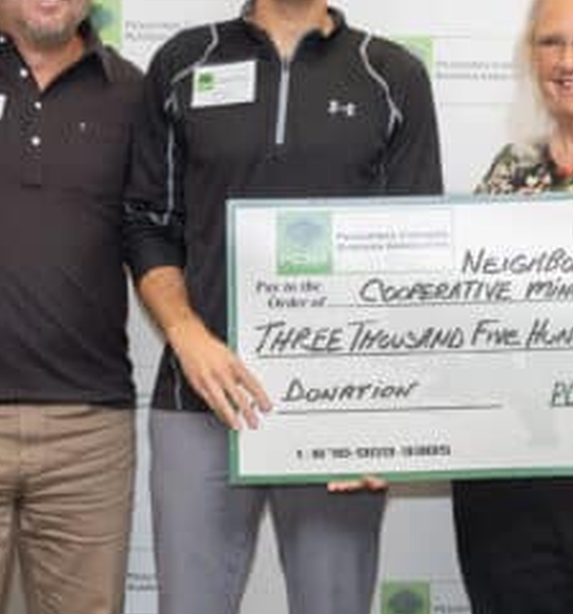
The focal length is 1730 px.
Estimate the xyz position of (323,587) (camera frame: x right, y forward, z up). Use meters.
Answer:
(0.06, 2.88, -0.47)

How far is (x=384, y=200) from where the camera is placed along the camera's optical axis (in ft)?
9.23

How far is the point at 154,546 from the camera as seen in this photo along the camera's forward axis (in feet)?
10.1

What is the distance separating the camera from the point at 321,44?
9.56 ft

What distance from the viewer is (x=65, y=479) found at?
2935 mm

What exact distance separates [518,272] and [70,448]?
802 mm

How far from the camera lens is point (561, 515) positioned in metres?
2.84

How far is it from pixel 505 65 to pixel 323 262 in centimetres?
73

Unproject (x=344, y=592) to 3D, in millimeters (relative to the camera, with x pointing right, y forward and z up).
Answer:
(96, 2891, -478)

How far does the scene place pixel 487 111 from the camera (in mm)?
3312

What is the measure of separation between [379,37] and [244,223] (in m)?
0.56

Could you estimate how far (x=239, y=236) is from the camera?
280 cm

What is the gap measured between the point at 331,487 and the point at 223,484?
7.6 inches

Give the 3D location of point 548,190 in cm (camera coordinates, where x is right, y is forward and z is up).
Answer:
(44, 287, 19)

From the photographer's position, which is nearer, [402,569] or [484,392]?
[484,392]

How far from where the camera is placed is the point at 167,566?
115 inches

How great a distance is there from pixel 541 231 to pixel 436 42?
2.11 ft

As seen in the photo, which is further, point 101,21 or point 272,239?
point 101,21

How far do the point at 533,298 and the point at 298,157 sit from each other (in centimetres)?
45

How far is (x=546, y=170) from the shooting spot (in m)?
2.92
